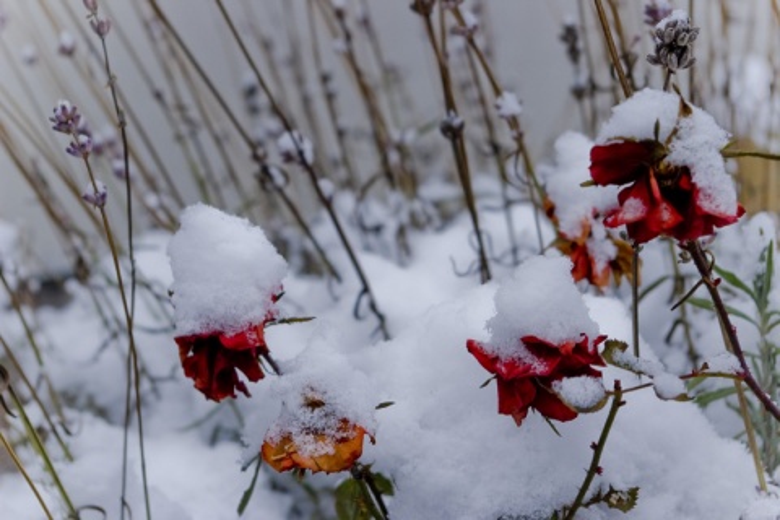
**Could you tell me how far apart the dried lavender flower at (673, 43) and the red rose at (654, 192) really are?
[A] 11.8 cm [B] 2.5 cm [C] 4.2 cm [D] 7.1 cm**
D

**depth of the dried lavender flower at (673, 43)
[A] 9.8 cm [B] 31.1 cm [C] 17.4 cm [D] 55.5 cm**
D

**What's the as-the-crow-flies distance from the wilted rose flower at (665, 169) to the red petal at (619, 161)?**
2.1 cm

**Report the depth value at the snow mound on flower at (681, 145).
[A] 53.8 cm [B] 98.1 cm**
A

